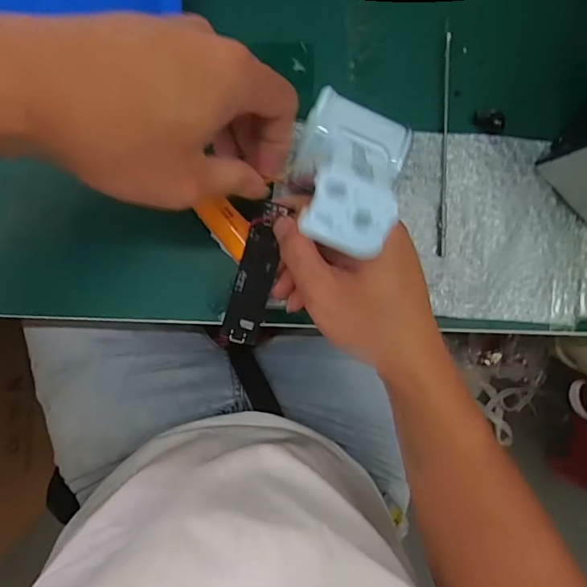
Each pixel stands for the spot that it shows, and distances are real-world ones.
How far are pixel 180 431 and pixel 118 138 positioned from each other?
31.0 centimetres

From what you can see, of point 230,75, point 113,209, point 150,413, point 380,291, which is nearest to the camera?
point 230,75

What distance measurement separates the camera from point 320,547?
0.905ft

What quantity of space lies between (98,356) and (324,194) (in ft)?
1.17

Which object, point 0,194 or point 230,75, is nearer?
point 230,75

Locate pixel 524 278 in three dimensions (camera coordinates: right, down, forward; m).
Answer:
(0.160, -0.010, 0.320)

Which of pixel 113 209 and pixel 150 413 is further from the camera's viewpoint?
pixel 150 413

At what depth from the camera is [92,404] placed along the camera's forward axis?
438 mm

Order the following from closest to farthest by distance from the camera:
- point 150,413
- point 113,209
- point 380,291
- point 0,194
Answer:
point 380,291
point 0,194
point 113,209
point 150,413

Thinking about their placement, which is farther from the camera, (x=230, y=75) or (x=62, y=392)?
(x=62, y=392)

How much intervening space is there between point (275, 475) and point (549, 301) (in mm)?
226

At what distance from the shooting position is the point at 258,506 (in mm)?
279

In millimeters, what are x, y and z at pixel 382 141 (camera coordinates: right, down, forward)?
(49, -84, 256)

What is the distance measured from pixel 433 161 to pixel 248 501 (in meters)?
0.25

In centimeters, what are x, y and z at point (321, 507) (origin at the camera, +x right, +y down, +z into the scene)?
(1.8, 14.2, 30.6)

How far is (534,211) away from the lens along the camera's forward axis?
1.015ft

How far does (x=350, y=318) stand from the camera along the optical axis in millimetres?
243

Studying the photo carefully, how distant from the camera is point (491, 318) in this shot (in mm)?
321

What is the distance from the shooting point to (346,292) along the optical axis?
0.24 meters

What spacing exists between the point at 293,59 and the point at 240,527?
292mm

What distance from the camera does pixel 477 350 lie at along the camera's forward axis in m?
1.02

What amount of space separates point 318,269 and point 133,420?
0.945 feet

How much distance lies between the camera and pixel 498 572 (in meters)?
0.27
